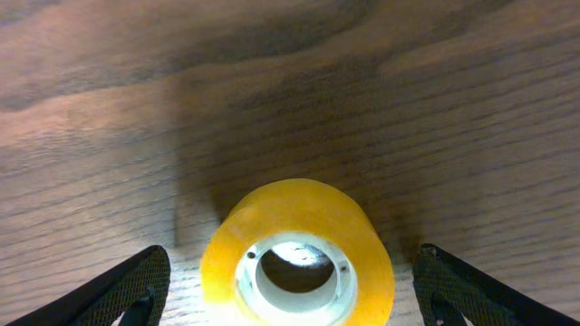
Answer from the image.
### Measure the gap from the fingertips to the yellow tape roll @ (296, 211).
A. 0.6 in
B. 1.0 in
B.

